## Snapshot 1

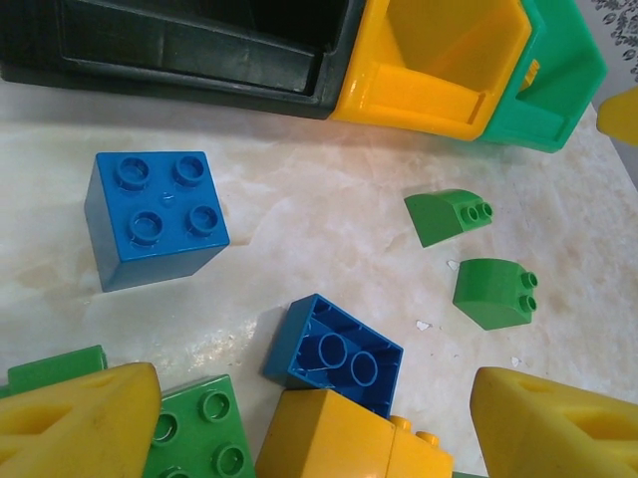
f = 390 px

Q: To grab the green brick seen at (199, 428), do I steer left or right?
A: Left.
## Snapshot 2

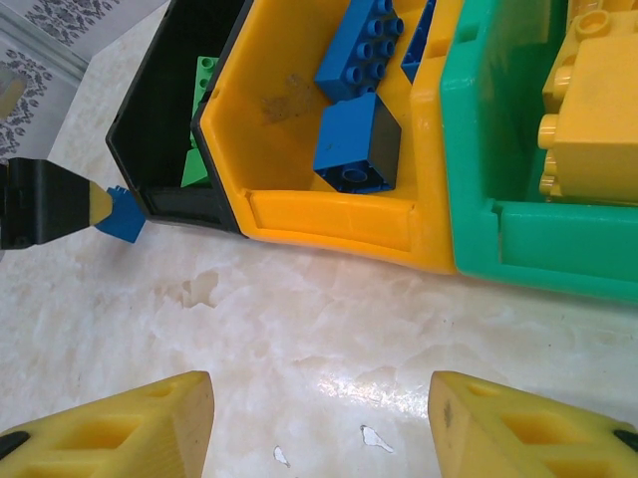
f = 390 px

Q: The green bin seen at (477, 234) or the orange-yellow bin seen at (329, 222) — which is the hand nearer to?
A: The green bin.
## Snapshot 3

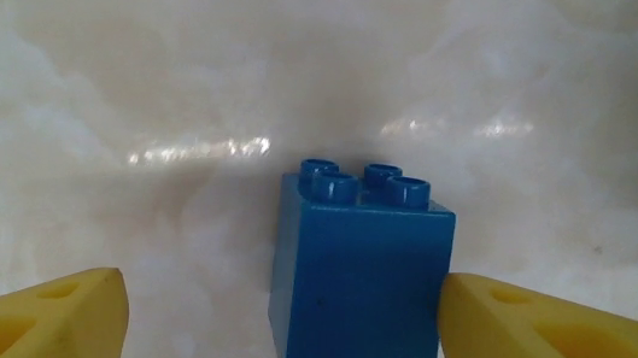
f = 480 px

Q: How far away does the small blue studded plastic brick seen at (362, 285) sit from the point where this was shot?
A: 9.8 cm.
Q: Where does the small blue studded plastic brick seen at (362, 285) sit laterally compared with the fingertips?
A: 1.6 cm right.
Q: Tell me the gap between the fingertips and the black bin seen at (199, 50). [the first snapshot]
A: 11.5 cm.
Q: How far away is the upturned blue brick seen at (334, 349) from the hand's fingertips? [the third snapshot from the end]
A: 5.9 cm.
